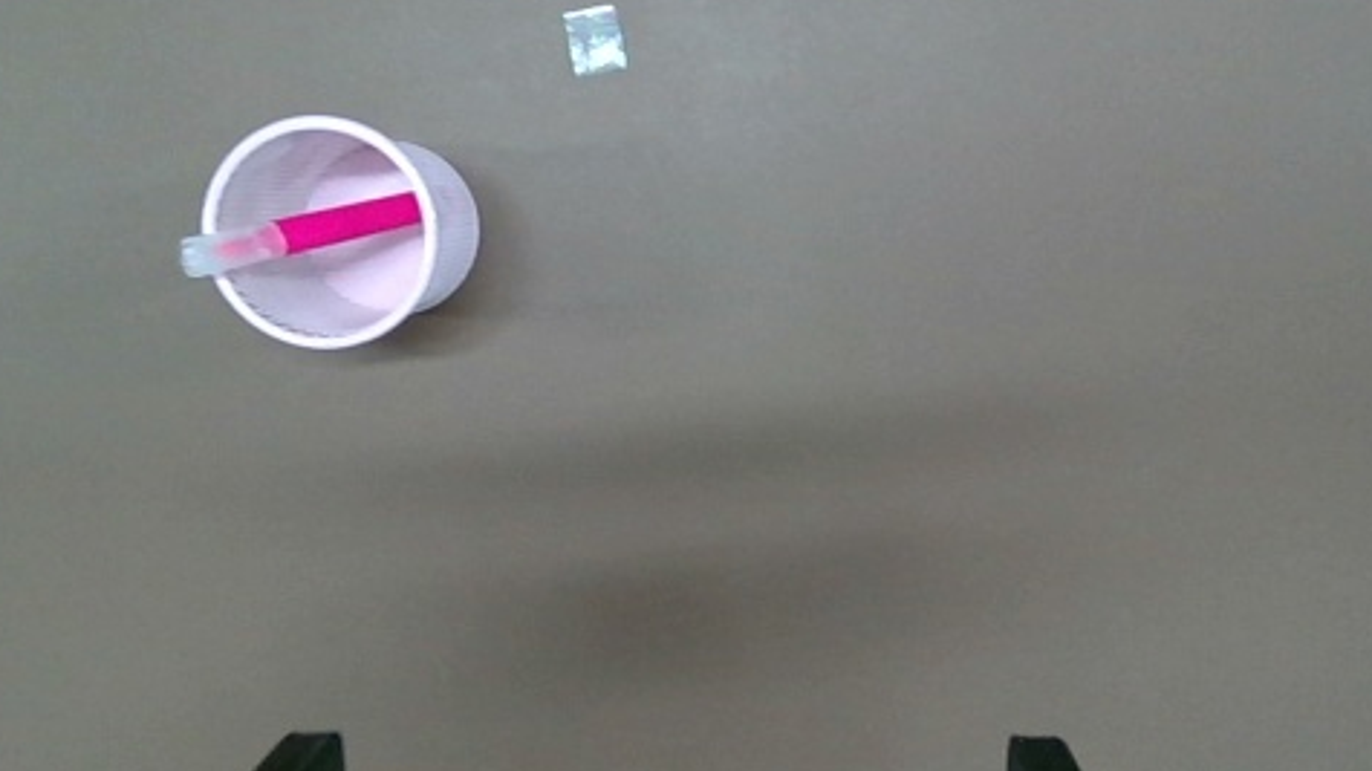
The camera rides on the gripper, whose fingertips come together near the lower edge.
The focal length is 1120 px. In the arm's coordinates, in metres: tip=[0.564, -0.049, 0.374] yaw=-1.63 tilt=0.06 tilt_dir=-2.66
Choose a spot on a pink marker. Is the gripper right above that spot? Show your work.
Pink marker: at (226, 252)
Going straight down, the gripper lands at: (704, 357)
Offset right in the picture ≈ -0.180 m
Offset up in the picture ≈ 0.060 m
Picture right, in the arm's axes = (cos(yaw), sin(yaw)) = (cos(-1.63), sin(-1.63)) = (-0.059, -0.998)
Picture up, in the arm's axes = (-sin(yaw), cos(yaw)) = (0.998, -0.059)
Move = offset right × picture right + offset up × picture up = -0.180 × (-0.059, -0.998) + 0.060 × (0.998, -0.059) = (0.070, 0.176) m
New position = tip + move = (0.564, -0.049) + (0.070, 0.176) = (0.634, 0.127) m
Length of the move = √(0.070² + 0.176²) = 0.189 m
Lined up (within 0.02 m)? 0.189 ≥ 0.02, so no
